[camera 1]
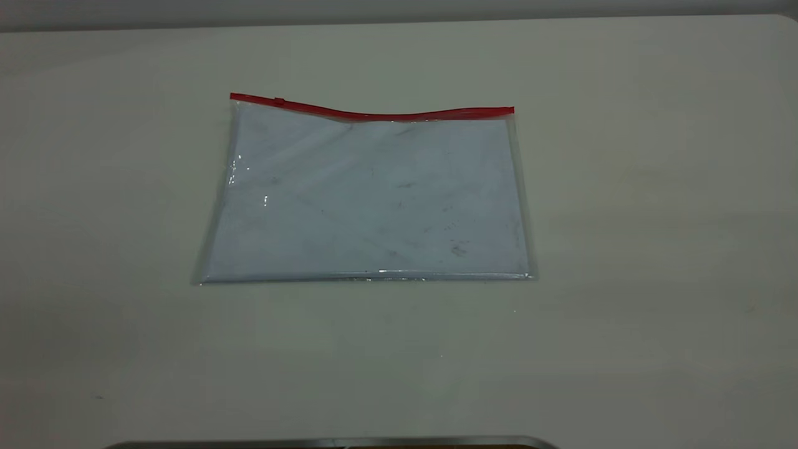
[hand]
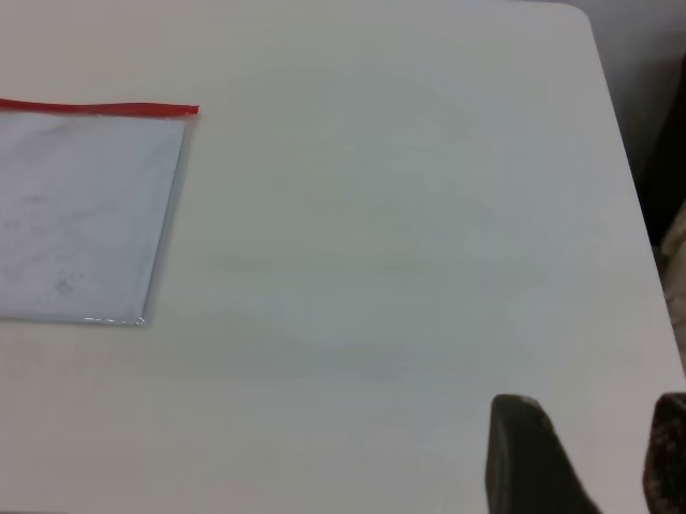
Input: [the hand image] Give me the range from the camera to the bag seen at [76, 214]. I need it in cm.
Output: Approximately 56.5 cm.
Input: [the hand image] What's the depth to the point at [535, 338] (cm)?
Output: It's about 51.9 cm away.
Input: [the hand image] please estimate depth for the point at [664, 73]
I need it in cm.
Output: Its depth is about 101.1 cm.
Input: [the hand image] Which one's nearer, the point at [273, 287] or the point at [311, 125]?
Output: Pretty sure it's the point at [273, 287].
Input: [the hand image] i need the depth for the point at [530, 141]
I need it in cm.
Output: 62.9 cm from the camera.
